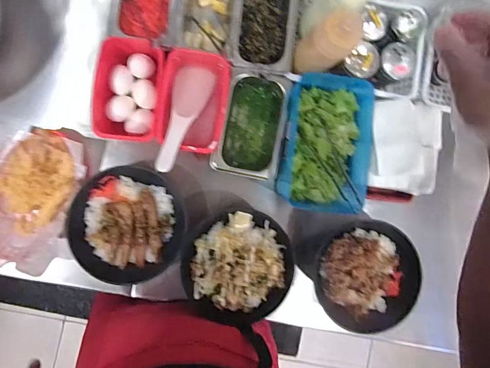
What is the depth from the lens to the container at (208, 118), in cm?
61.2
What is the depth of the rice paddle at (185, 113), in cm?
58.7
